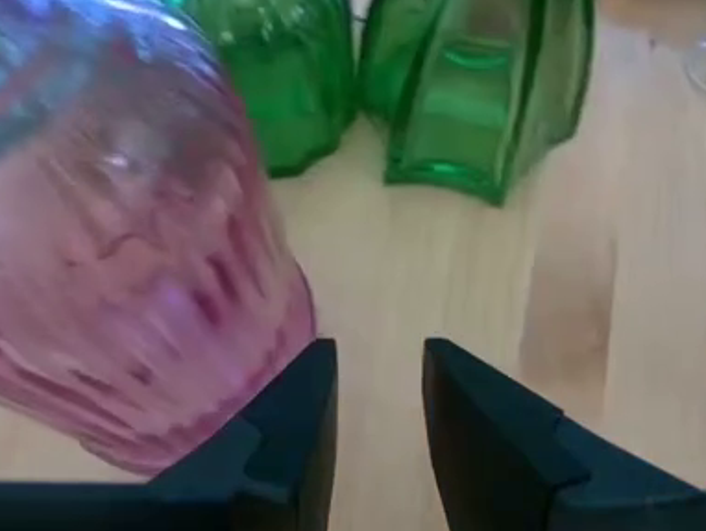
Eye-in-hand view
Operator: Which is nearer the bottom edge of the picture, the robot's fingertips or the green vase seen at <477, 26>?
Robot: The robot's fingertips
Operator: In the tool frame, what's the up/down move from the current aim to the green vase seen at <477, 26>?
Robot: Up by 5.9 cm
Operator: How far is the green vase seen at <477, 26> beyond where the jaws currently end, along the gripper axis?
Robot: 6.1 cm
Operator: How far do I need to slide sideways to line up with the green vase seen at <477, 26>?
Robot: Right by 2.8 cm
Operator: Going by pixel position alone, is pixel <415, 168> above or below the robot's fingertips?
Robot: Above
